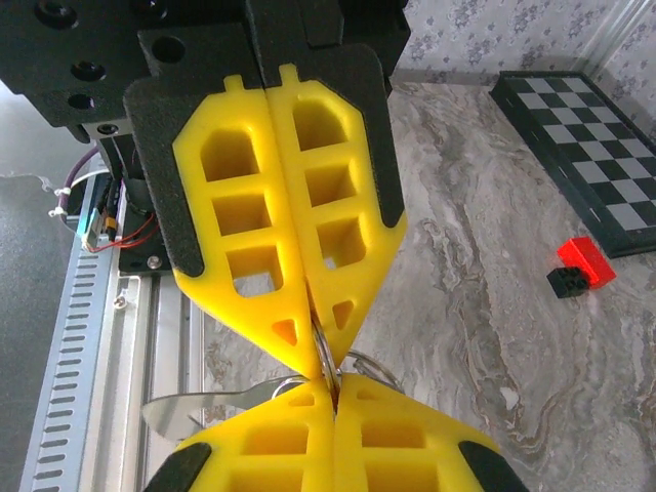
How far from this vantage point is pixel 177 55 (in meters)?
0.08

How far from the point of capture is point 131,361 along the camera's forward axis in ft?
1.17

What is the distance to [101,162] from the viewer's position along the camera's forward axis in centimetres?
48.0

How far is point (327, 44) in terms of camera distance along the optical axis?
82 mm

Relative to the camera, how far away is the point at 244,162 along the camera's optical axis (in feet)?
0.28

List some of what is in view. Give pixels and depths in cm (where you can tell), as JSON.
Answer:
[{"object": "rail", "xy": [92, 339], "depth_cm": 36.3}, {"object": "key", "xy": [200, 407]}]

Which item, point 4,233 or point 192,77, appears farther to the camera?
point 4,233

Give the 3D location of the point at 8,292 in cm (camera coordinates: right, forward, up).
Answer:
(-30.3, 37.5, -4.4)

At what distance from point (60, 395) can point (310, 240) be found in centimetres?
35.7

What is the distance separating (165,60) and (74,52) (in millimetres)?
21

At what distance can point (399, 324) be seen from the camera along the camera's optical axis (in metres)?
0.42

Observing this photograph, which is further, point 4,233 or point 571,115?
point 571,115

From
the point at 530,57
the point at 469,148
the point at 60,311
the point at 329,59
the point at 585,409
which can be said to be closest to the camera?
the point at 329,59

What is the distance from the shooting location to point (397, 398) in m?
0.08

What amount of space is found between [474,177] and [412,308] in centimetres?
24.3

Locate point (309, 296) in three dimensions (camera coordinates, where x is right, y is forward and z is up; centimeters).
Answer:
(-0.4, 8.7, -1.1)

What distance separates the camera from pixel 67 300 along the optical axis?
0.38 m

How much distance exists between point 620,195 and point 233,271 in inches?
24.31
